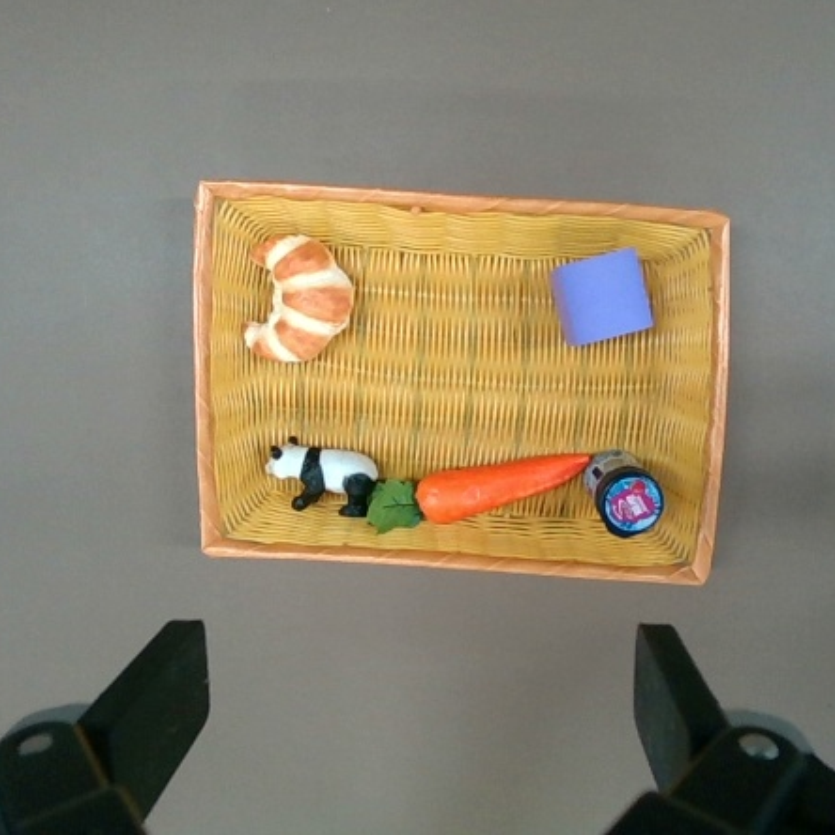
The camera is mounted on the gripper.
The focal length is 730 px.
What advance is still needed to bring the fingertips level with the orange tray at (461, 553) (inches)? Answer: That'd be 15.4 inches.
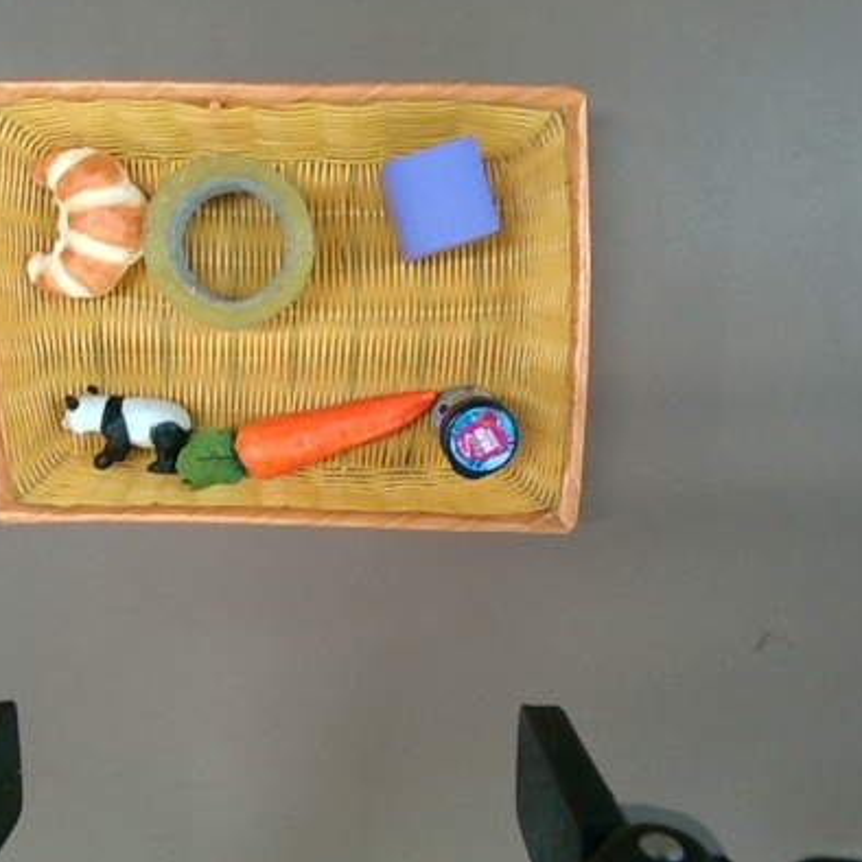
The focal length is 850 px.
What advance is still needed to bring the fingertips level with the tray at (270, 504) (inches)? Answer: That'd be 16.2 inches.
